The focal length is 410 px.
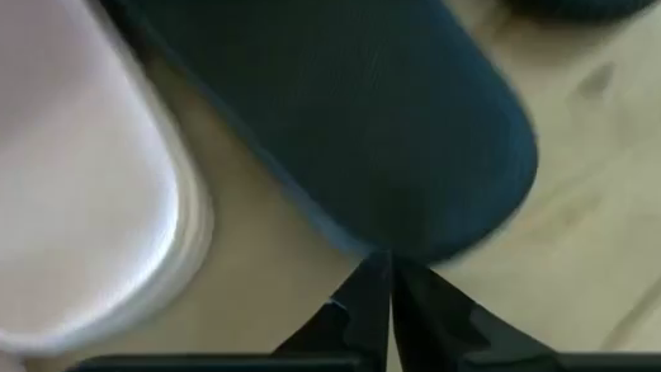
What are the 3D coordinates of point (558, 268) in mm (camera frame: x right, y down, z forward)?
(78, 28, 135)

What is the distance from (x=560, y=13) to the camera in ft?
0.476

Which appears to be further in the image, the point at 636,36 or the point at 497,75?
the point at 636,36

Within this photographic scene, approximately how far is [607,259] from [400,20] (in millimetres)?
106

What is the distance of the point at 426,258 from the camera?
4.35 inches

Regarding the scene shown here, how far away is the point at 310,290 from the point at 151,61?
91 mm

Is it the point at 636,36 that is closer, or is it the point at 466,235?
the point at 466,235

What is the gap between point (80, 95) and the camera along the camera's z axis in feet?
0.428

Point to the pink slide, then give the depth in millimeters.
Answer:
(58, 193), 128 millimeters

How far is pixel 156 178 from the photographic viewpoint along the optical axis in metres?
0.122

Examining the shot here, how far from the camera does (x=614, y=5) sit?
13.6cm

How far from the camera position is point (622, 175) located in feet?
0.461

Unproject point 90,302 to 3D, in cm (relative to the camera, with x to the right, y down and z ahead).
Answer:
(-7.0, 3.4, 12.2)

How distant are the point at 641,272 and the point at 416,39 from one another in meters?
0.111

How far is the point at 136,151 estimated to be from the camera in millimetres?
125

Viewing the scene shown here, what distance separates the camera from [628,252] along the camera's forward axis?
0.136 meters

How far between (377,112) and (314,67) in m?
0.023

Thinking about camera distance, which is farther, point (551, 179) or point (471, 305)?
point (551, 179)
